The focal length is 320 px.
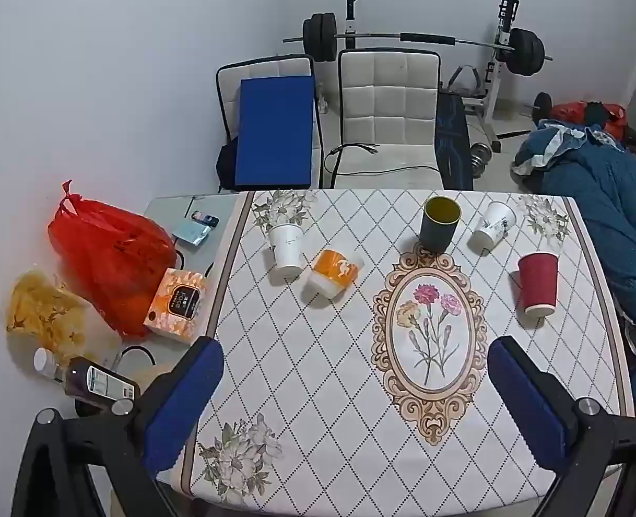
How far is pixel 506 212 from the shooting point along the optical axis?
1.880ft

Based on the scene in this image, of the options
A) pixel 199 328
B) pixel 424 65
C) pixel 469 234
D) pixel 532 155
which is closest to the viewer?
pixel 199 328

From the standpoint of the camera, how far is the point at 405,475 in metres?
0.405

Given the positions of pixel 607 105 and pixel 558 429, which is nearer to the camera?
pixel 558 429

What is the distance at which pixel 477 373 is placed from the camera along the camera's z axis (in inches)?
18.79

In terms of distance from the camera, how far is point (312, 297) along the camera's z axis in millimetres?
604

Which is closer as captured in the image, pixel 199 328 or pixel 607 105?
pixel 199 328

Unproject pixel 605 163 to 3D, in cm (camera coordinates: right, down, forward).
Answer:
(147.7, -48.3, 110.6)

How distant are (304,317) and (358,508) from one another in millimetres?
354

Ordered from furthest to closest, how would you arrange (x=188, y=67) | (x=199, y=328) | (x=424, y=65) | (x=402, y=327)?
1. (x=424, y=65)
2. (x=188, y=67)
3. (x=199, y=328)
4. (x=402, y=327)

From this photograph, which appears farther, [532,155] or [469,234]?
[532,155]

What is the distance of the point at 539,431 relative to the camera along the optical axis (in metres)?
0.066

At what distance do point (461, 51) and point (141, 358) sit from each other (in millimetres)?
2401

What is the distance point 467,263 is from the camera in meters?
0.598

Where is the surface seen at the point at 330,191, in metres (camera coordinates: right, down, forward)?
(0.029, -0.159, 0.749)

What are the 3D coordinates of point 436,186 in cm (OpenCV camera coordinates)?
(43.6, -26.6, 111.2)

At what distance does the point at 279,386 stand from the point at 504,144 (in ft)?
7.028

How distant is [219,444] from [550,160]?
1.840 metres

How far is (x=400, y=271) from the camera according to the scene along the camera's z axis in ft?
1.998

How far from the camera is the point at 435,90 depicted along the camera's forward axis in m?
1.062

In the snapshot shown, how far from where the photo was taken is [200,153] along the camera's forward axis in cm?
108.8

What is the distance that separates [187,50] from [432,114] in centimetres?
96.4

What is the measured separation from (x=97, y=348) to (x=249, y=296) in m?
0.345
